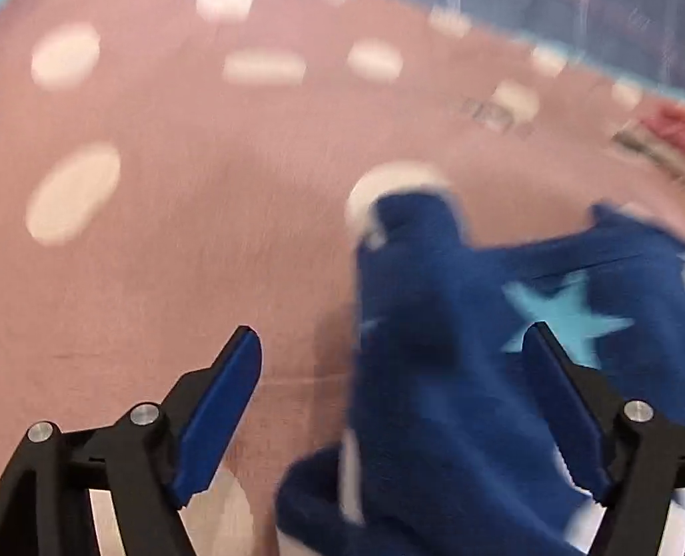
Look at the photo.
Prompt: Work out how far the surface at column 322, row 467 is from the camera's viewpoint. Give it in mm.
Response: 119mm

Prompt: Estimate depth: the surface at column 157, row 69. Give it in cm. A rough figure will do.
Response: 27cm

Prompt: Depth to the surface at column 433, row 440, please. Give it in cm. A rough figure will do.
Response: 10cm

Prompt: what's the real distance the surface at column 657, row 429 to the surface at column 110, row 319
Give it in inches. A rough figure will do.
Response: 7in

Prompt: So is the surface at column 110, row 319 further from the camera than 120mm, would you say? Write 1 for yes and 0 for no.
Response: 1

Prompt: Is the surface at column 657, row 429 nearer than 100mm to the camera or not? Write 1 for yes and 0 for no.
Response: 1

